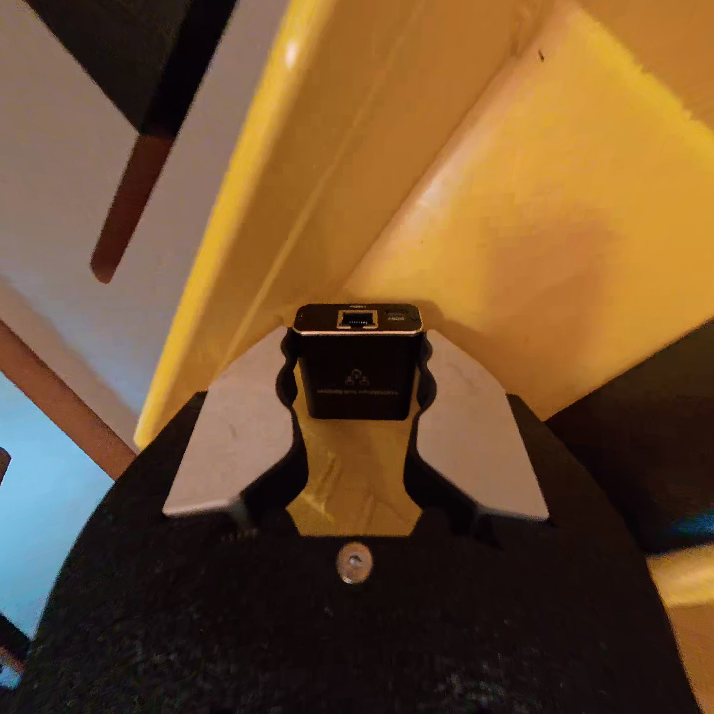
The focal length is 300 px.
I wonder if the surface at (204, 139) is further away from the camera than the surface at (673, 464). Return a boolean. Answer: true
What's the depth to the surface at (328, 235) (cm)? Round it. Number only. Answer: 11
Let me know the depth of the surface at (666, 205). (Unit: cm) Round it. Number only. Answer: 12
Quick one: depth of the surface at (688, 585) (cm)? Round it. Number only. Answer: 13
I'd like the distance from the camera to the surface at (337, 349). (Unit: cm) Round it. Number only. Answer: 13
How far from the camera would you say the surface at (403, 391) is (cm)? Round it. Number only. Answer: 14
